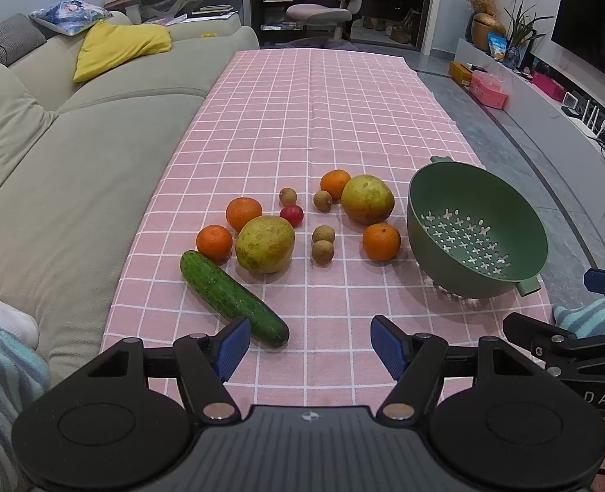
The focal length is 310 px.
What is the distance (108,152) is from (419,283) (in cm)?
61.1

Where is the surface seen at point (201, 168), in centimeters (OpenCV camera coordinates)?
(-16.8, -12.9, 47.9)

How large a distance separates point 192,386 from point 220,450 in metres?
0.025

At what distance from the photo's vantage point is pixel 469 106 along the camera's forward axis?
1.653 meters

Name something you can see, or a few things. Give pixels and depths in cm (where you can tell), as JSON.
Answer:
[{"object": "cucumber", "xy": [233, 298], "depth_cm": 29.2}, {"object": "green colander", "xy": [478, 230], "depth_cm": 39.6}, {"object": "worktop", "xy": [349, 111], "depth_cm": 60.7}, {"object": "small red fruit", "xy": [291, 216]}, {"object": "large yellow-green fruit", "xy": [368, 199], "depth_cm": 36.1}]

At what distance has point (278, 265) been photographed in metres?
0.325

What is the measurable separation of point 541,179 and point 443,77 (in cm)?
126.9

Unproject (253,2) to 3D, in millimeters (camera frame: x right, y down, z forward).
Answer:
(-431, -2076, 1990)

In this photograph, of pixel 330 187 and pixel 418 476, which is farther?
pixel 330 187

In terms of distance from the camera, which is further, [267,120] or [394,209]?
[267,120]

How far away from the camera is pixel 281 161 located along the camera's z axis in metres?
0.486

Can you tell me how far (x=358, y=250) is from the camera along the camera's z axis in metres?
0.375

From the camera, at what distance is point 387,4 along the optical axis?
267.9 centimetres

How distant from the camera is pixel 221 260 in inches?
14.22

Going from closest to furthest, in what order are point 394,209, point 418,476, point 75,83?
point 418,476 < point 394,209 < point 75,83

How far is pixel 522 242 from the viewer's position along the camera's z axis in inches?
12.97

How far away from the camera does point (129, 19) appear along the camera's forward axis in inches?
45.70

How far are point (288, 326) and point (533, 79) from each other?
7.468 feet
